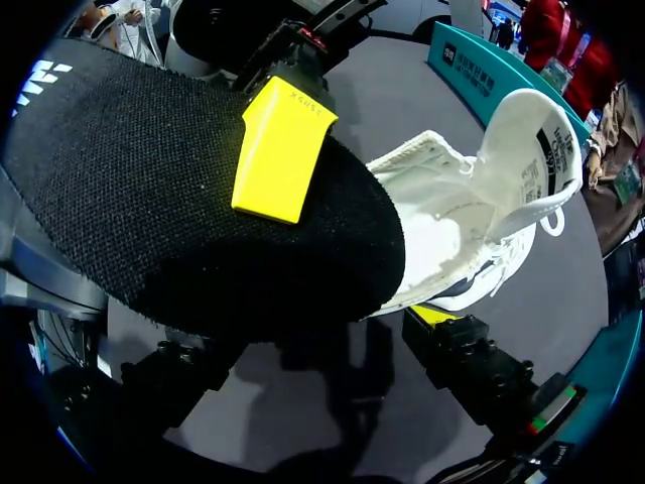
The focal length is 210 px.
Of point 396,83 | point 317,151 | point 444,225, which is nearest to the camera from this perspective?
point 317,151

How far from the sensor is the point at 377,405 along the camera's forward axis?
13.7cm

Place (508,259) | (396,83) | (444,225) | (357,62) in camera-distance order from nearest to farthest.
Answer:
(508,259), (444,225), (396,83), (357,62)

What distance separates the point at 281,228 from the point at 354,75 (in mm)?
433

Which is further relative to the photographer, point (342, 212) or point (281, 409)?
point (281, 409)

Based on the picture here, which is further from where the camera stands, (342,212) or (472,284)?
(472,284)

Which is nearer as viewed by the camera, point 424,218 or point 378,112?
point 424,218

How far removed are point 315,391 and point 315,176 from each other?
0.559 feet

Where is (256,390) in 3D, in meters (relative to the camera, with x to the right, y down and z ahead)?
(-0.063, 0.141, 0.144)

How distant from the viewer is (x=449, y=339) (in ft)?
0.22

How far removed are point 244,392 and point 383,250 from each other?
0.18 m

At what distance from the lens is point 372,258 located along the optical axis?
8.6 cm

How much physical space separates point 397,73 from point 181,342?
53.9 centimetres

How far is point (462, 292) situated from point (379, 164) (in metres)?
0.12

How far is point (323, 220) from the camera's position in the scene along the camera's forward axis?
0.240ft

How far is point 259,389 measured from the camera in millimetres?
145

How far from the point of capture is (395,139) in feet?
0.85

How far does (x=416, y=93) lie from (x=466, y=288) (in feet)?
1.20

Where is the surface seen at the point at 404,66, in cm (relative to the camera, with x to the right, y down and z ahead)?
(19.0, -41.0, 38.2)

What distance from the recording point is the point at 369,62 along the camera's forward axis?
0.38 m

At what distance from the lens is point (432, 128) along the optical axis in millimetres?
271

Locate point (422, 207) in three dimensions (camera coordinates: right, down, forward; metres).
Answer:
(0.079, -0.021, 0.164)

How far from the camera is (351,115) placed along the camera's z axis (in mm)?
281
